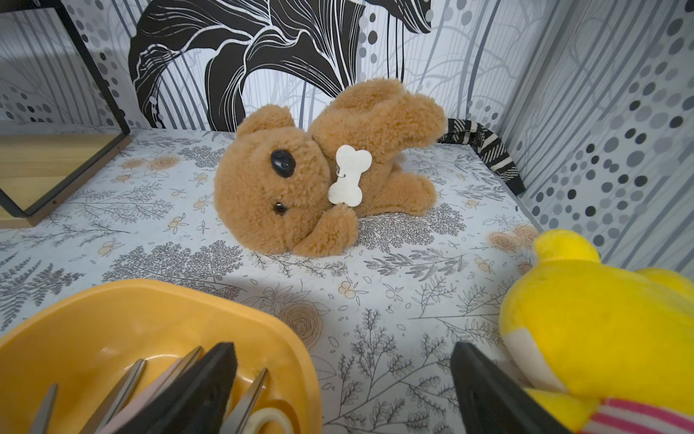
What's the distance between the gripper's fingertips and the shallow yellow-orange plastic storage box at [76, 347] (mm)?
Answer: Approximately 159 millimetres.
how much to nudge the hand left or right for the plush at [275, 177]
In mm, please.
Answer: Left by 52 millimetres.
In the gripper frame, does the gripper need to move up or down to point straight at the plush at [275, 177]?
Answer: Up.
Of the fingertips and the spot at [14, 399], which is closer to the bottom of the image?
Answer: The spot at [14, 399].
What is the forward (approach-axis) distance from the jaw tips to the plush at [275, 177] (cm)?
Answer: Approximately 11.3 centimetres.
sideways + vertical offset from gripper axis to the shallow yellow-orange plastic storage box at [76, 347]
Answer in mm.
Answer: Left by 153 millimetres / down by 35 millimetres.
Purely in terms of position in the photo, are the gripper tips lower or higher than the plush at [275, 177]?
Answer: Lower.
